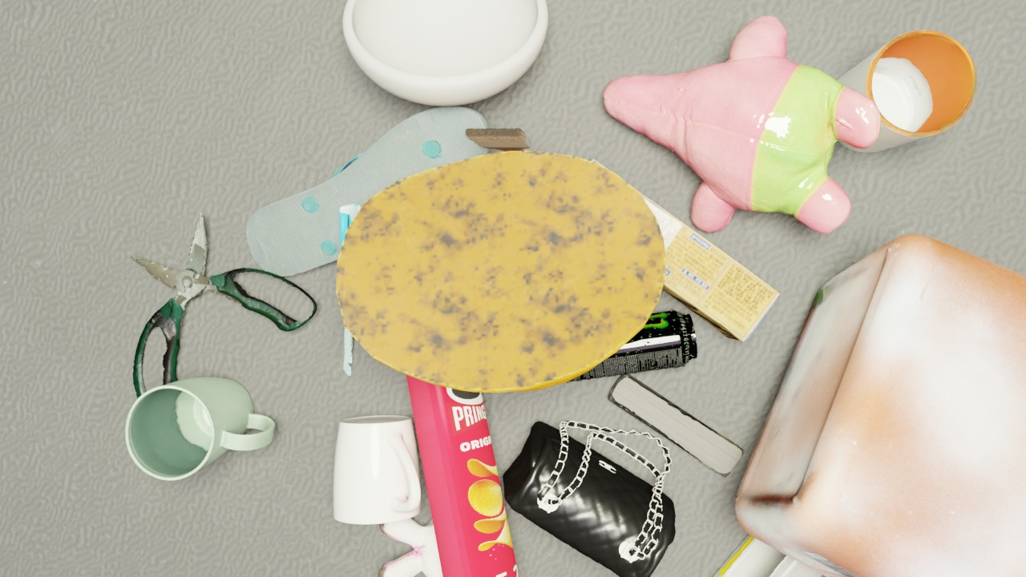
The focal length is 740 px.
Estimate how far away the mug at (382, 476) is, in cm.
67.7
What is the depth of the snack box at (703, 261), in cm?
67.0
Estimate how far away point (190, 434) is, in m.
0.647
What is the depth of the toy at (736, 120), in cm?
64.0
